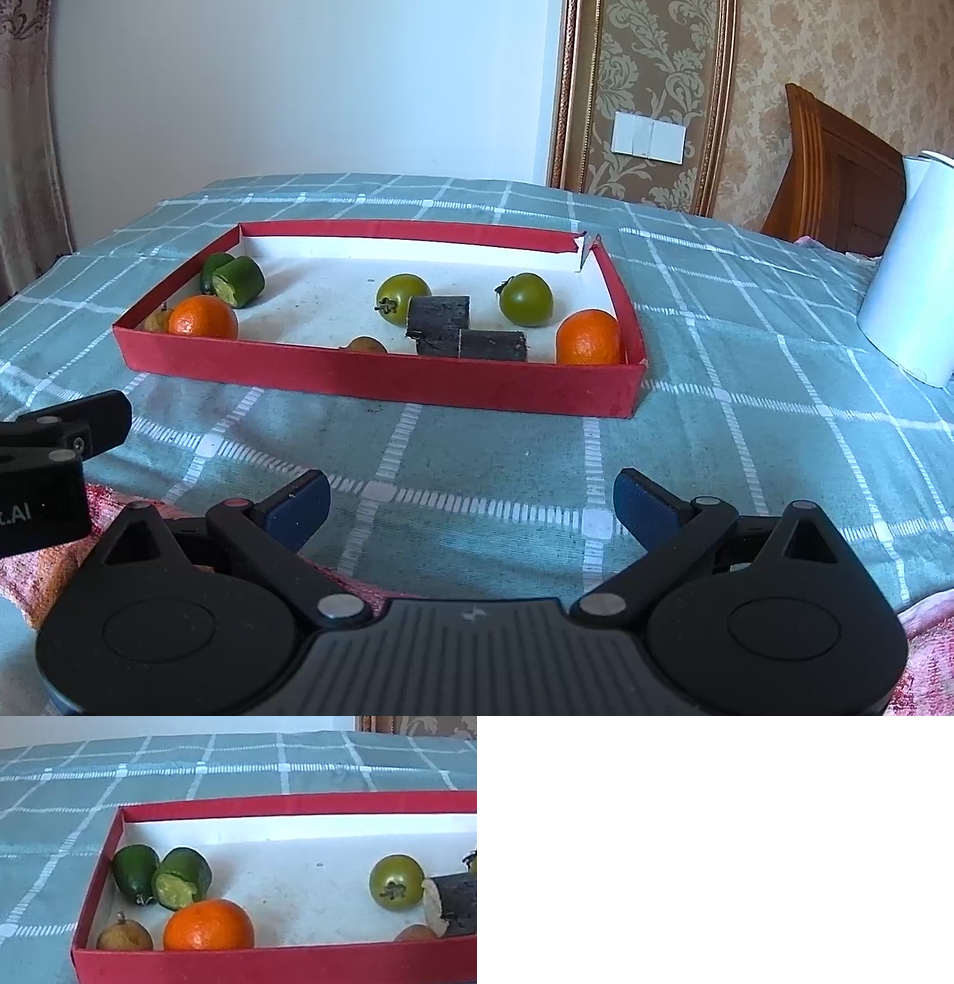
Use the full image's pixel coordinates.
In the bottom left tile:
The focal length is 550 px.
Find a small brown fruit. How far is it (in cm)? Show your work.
Location: (124, 937)
Edge pixels: (102, 931), (149, 933)
Apparent span = √((149 − 102)² + (933 − 931)²) = 47 px
True span ≈ 2.4 cm
Depth = focal length × true span / apparent span = 550 × 2.4 / 47 = 28.1 cm
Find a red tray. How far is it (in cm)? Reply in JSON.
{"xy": [350, 972], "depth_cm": 24.5}
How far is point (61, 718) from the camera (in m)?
0.930
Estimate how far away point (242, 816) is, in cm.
40.7
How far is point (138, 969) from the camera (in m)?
0.251
